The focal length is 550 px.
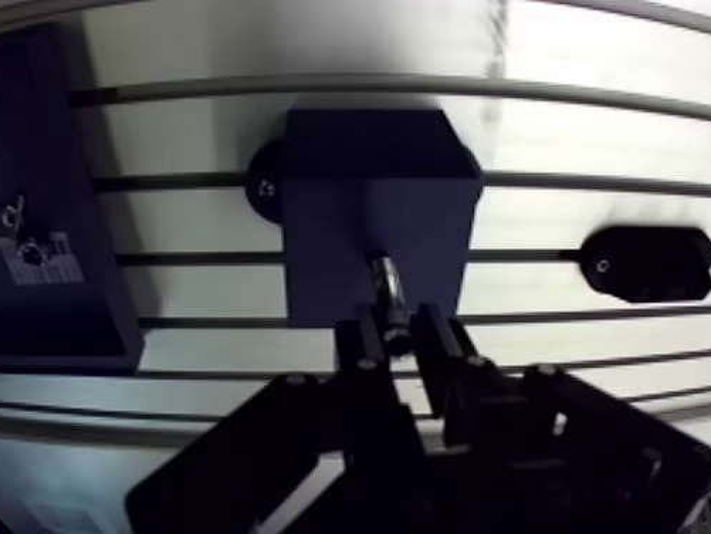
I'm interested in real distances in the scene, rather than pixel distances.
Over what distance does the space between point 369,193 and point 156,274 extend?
0.16 meters

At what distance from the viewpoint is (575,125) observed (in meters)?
0.26

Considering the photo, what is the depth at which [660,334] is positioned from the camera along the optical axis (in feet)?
1.19

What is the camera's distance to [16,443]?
39.0 centimetres

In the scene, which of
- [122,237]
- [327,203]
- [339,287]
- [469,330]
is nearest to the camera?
[327,203]

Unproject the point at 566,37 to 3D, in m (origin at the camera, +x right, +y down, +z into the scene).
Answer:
(0.103, -0.109, 0.231)

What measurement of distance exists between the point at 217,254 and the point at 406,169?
0.474 feet

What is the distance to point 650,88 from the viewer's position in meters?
0.25

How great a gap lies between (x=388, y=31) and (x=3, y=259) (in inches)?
10.04

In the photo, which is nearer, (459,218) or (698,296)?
(459,218)

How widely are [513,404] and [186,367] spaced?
0.28 m

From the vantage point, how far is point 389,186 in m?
0.20

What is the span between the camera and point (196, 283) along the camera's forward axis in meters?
0.31

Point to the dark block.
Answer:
(376,171)

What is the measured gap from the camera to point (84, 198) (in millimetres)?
246

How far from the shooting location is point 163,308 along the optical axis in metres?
0.32

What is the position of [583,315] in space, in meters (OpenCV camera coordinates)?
(0.157, 0.033, 0.349)
